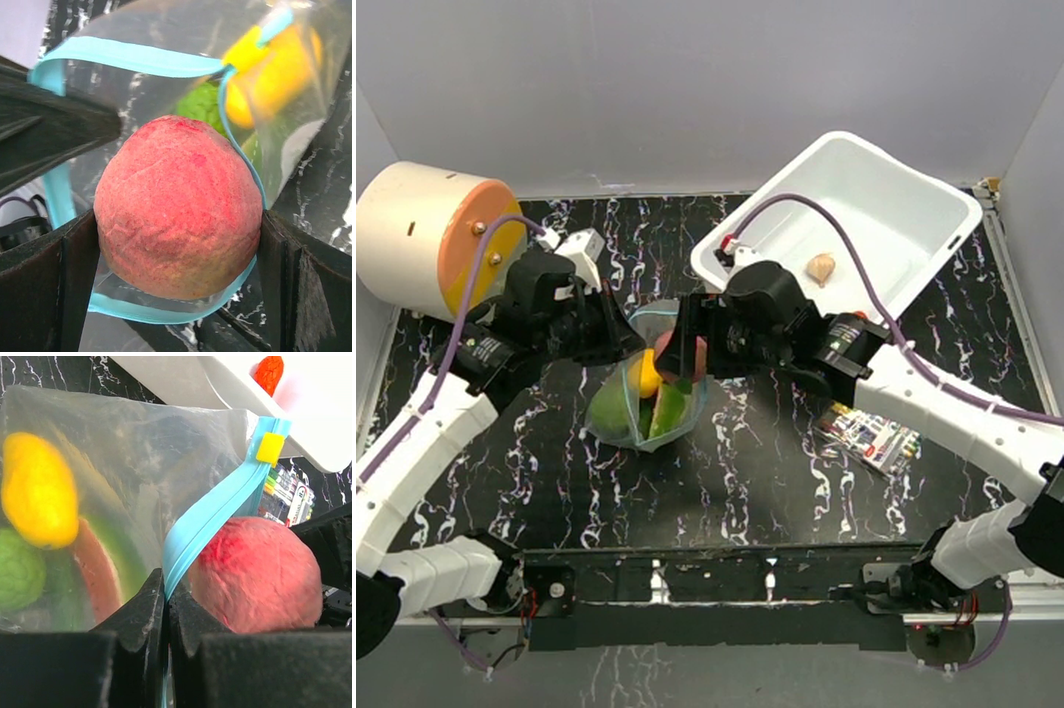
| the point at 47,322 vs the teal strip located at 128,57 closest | The point at 47,322 |
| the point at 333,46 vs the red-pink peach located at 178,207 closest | The red-pink peach located at 178,207 |
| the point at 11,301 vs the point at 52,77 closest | The point at 11,301 |
